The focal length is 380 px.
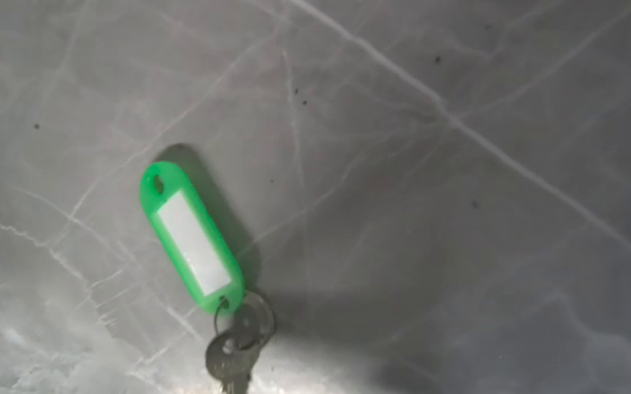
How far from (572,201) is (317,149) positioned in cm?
5.9

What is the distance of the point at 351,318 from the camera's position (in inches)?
4.34

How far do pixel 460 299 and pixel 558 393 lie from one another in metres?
0.030

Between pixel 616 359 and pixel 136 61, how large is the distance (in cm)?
14.6

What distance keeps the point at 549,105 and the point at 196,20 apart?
9.2 cm

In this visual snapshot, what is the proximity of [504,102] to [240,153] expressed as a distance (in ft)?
0.217

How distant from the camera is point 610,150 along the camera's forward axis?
0.099m

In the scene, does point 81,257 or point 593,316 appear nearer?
point 593,316

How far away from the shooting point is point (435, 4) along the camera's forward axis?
102 mm

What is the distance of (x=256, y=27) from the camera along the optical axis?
0.108 metres

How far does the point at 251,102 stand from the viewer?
110mm

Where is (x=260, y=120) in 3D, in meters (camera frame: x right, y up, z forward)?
(-0.016, 0.020, 0.110)

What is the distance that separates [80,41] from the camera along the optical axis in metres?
0.117

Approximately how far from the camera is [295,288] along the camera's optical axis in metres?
0.112

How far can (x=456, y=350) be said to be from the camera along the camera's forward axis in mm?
107

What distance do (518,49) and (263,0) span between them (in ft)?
0.207

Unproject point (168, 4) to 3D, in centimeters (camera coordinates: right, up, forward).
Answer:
(-4.5, 5.4, 11.1)

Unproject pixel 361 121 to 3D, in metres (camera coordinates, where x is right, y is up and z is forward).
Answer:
(0.011, 0.018, 0.106)

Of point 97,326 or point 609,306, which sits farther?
point 97,326

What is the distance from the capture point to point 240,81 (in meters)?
0.110
